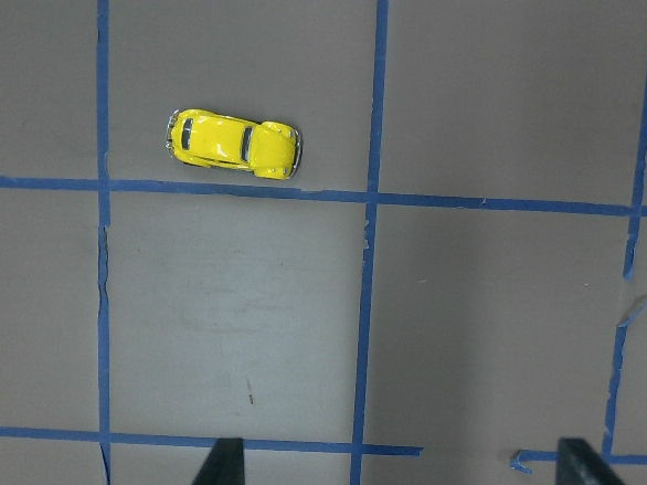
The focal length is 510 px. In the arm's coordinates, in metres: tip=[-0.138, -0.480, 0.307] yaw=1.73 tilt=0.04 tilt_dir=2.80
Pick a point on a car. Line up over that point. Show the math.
Car: pixel (204, 138)
Spot straight below the gripper: (365, 303)
Error right in the picture ≈ -0.130 m
Error up in the picture ≈ 0.145 m
Picture right, in the arm's axes = (cos(yaw), sin(yaw)) = (cos(1.73), sin(1.73)) = (-0.159, 0.987)
Picture up, in the arm's axes = (-sin(yaw), cos(yaw)) = (-0.987, -0.159)
Move = error right × picture right + error up × picture up = -0.130 × (-0.159, 0.987) + 0.145 × (-0.987, -0.159) = (-0.122, -0.151) m
Target = tip + move = (-0.138, -0.480) + (-0.122, -0.151) = (-0.260, -0.631) m
Distance to move = √((-0.122)² + (-0.151)²) = 0.194 m
Lined up already (within 0.02 m)? 0.194 ≥ 0.02, so no
